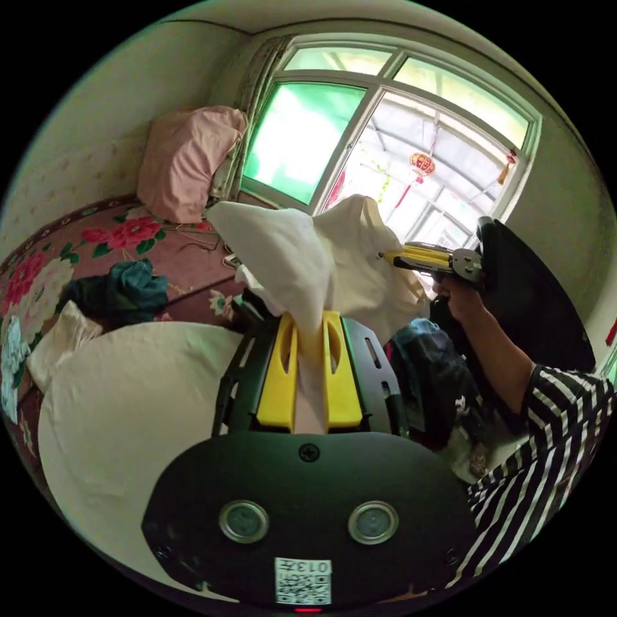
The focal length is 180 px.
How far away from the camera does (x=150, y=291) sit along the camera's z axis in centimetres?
45.1

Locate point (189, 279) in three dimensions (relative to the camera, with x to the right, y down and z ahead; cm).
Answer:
(-52.6, -14.5, 67.3)

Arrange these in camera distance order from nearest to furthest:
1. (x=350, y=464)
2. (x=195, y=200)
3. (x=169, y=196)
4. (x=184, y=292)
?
(x=350, y=464)
(x=184, y=292)
(x=169, y=196)
(x=195, y=200)

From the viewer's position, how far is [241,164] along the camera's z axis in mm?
1120

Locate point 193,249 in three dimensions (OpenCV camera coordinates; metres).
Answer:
(-0.649, -0.355, 0.838)

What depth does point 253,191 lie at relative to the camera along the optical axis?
1.381 m

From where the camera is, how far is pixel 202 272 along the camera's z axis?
0.746 m

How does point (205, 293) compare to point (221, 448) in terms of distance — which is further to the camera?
point (205, 293)

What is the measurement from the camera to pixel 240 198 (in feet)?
4.359

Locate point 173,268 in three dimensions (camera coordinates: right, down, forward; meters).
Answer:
(-0.624, -0.200, 0.661)

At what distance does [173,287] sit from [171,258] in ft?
0.764

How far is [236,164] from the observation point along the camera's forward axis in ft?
3.560

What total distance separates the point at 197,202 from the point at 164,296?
3.148ft

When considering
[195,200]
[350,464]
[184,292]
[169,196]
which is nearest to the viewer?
[350,464]

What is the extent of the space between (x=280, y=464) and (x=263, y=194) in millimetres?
1811

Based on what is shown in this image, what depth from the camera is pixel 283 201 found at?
1395mm

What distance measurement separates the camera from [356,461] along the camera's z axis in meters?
0.042

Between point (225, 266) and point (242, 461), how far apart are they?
97.7 cm

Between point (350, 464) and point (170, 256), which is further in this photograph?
point (170, 256)

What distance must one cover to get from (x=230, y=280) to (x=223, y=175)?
39.43 inches

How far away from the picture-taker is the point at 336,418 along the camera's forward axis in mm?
60

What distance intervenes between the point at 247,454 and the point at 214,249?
1.121 m
